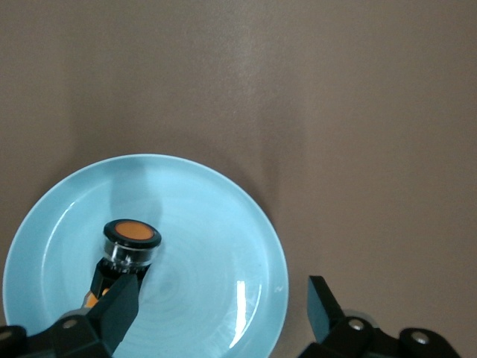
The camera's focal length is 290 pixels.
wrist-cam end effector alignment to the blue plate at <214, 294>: left by 0.4 in, down by 1.0 in
